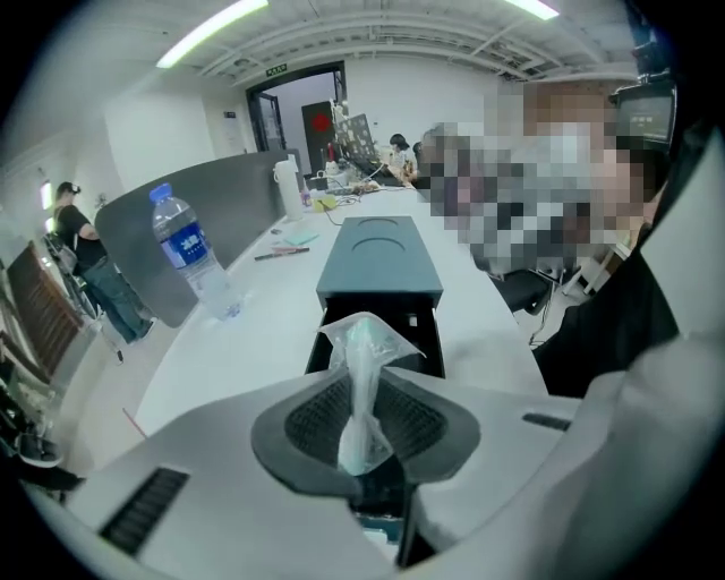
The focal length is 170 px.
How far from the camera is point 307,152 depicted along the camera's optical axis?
286.7cm

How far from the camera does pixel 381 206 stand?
632mm

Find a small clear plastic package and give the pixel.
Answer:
(364, 348)

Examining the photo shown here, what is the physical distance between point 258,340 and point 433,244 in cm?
41.6

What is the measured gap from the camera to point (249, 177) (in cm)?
37.8

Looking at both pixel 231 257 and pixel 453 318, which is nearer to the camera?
pixel 453 318

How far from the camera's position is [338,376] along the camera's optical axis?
0.296 feet

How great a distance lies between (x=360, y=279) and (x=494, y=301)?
23.4cm

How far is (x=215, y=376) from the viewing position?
7.08 inches

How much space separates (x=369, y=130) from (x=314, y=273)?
0.906 m

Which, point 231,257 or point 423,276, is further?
point 231,257

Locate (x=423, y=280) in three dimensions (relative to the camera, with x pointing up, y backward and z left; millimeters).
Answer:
(10, -199, -74)

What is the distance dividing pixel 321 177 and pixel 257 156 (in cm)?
50.8

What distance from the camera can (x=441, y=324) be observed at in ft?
0.748

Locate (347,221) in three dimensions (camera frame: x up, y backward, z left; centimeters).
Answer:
(14.4, -35.1, 3.1)

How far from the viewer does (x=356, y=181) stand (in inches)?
40.73

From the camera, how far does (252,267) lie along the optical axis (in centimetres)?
36.8

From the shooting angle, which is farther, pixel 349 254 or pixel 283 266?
pixel 283 266
